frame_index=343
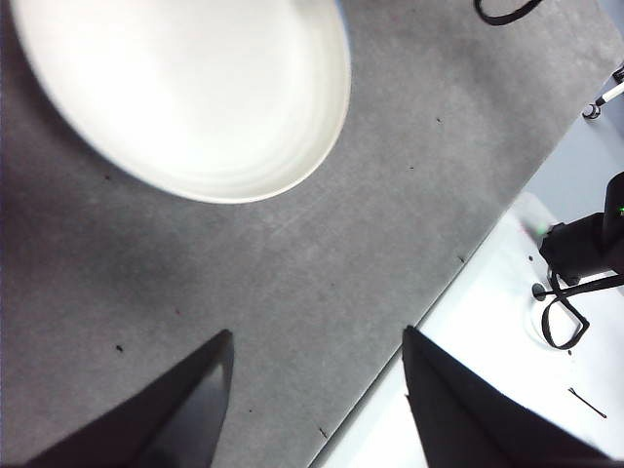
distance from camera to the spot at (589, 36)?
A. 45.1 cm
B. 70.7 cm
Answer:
B
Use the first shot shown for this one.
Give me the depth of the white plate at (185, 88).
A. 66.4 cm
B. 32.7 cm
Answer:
B
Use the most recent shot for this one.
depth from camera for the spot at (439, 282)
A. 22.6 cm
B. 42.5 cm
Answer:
B
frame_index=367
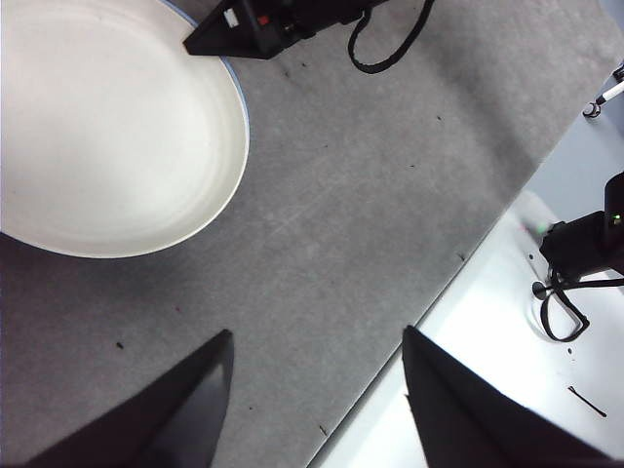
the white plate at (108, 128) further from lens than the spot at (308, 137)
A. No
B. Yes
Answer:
A
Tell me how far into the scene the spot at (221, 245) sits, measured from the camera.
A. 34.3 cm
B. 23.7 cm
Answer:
A
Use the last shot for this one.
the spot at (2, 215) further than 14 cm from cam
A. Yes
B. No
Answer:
A
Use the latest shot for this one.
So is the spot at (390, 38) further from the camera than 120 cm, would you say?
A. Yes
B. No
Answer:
B
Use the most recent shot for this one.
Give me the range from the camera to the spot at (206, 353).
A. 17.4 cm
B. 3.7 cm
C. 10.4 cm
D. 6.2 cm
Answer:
C
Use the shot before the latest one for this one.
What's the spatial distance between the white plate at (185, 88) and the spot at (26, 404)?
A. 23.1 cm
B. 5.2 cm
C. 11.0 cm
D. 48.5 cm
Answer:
A
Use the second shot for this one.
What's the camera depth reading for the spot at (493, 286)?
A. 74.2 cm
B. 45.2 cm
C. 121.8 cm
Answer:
B
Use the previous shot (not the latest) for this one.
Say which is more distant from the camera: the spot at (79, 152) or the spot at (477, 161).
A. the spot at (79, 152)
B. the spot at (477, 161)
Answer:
B
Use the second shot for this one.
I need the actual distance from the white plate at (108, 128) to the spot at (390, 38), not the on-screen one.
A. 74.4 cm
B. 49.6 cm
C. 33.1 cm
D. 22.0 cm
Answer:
C
